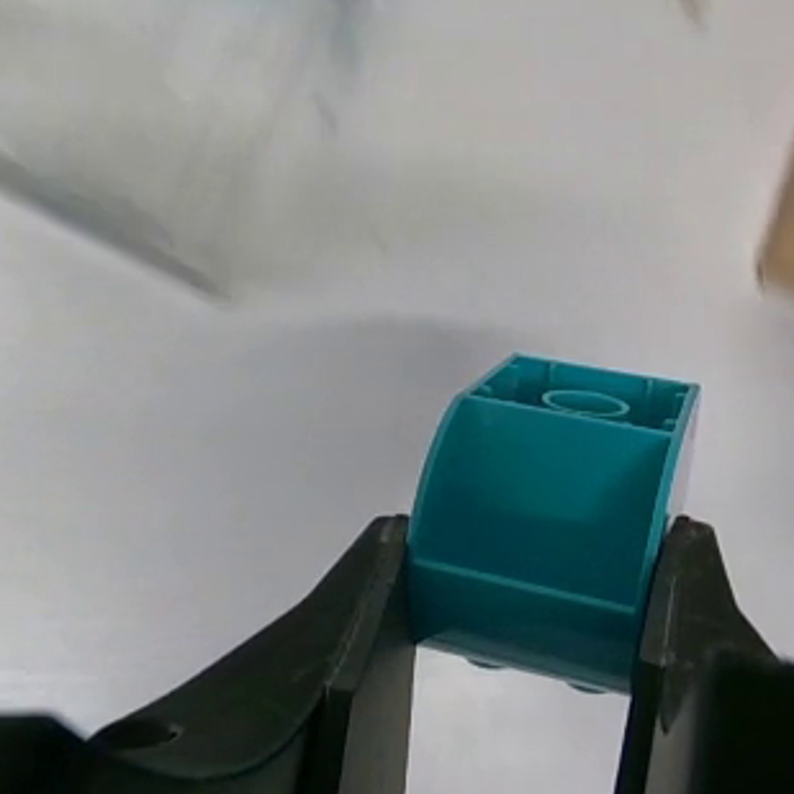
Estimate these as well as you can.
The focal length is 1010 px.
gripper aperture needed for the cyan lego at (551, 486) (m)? 0.033 meters
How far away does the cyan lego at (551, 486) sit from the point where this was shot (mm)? 134 millimeters
